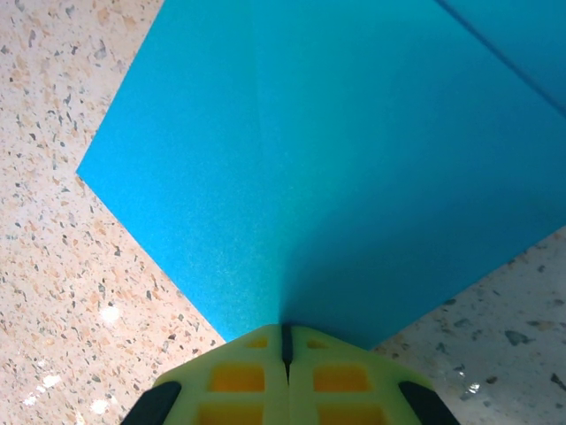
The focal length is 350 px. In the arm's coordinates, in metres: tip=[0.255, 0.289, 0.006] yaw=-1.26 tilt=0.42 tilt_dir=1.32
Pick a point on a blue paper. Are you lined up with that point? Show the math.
Blue paper: at (325, 166)
Spot straight below the gripper: (289, 344)
Error right in the image ≈ 0.009 m
Error up in the image ≈ 0.048 m
Image right, in the arm's axes = (cos(yaw), sin(yaw)) = (cos(-1.26), sin(-1.26)) = (0.306, -0.952)
Image up, in the arm's axes = (-sin(yaw), cos(yaw)) = (0.952, 0.306)
Move = error right × image right + error up × image up = 0.009 × (0.306, -0.952) + 0.048 × (0.952, 0.306) = (0.048, 0.006) m
New position = tip + move = (0.255, 0.289) + (0.048, 0.006) = (0.303, 0.295) m
Distance to move = √(0.048² + 0.006²) = 0.048 m
Lined up (within 0.02 m)? 0.048 ≥ 0.02, so no
